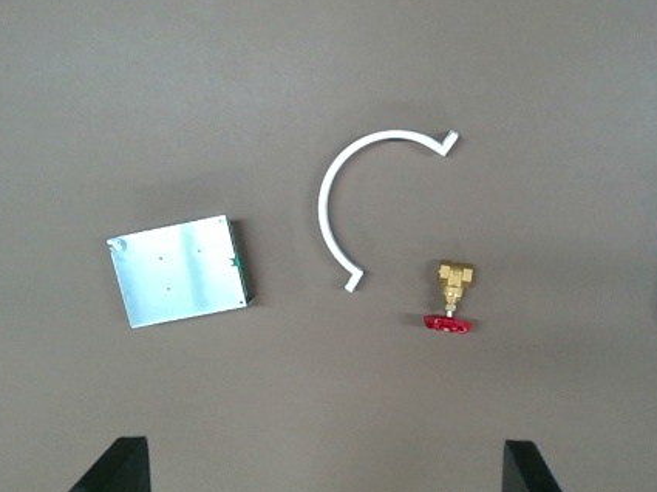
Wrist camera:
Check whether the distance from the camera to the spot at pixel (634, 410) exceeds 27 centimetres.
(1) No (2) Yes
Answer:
2
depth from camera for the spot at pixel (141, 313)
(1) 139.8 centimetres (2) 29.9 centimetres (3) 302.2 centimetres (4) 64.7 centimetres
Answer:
4
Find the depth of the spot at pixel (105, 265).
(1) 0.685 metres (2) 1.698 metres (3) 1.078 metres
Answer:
1
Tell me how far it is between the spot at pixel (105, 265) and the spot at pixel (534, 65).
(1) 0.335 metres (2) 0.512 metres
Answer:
2
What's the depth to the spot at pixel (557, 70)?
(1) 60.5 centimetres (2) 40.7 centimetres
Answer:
1
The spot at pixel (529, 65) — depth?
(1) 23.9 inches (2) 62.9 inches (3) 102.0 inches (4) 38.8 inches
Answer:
1
